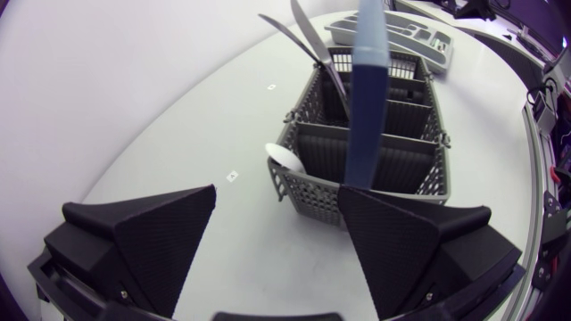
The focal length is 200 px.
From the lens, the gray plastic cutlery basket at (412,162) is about 16 cm away.
